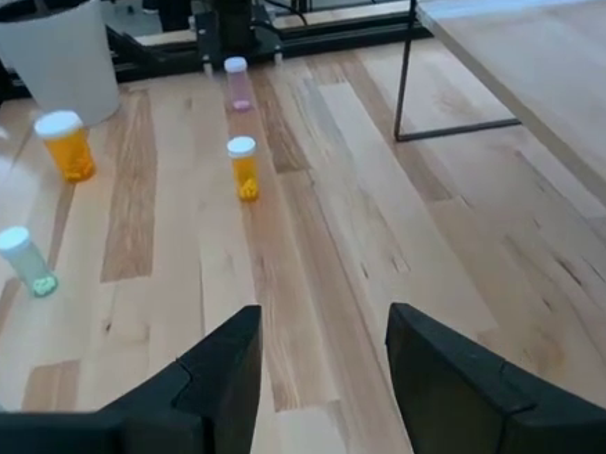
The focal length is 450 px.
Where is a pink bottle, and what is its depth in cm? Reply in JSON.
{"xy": [237, 64], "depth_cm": 54.8}
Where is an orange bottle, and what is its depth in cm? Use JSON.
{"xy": [61, 132], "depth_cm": 45.9}
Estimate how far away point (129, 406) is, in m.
0.060
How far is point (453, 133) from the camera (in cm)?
51.7
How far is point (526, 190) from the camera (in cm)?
44.0
